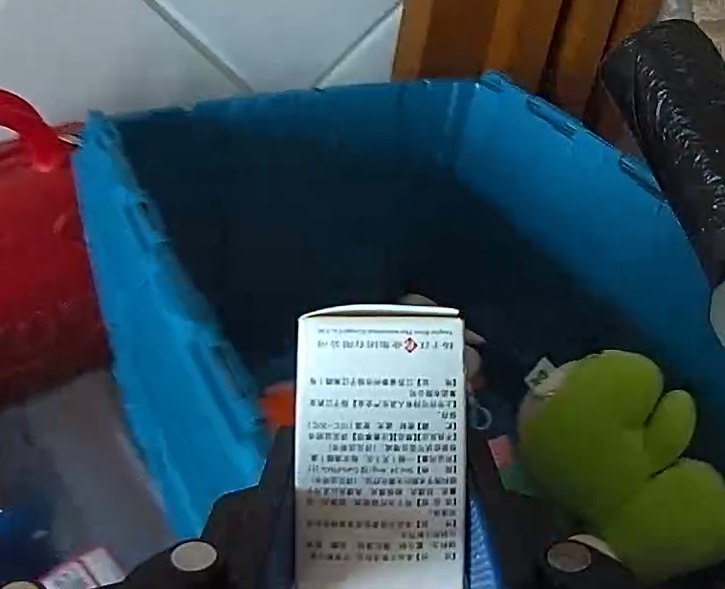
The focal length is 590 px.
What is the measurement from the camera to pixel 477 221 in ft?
1.907

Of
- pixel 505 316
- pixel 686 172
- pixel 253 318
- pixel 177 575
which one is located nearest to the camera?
pixel 177 575

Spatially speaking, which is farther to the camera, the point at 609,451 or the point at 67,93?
the point at 67,93

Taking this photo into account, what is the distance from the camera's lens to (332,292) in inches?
21.40

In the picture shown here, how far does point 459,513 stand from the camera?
4.04 inches

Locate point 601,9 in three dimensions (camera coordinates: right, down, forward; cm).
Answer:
(30.5, -36.7, 64.7)

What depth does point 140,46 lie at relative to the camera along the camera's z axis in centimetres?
56.9

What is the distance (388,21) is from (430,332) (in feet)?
2.212

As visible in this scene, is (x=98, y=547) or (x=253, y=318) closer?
(x=98, y=547)

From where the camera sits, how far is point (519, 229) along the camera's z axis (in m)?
0.598

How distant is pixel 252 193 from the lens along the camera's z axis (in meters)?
0.445

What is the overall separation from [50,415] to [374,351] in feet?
1.668

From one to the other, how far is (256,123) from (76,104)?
0.984 feet

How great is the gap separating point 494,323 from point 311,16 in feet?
1.373

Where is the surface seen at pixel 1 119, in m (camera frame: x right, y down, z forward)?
(-0.304, -0.146, 0.412)

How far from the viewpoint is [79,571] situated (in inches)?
14.48

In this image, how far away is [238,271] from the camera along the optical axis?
480mm
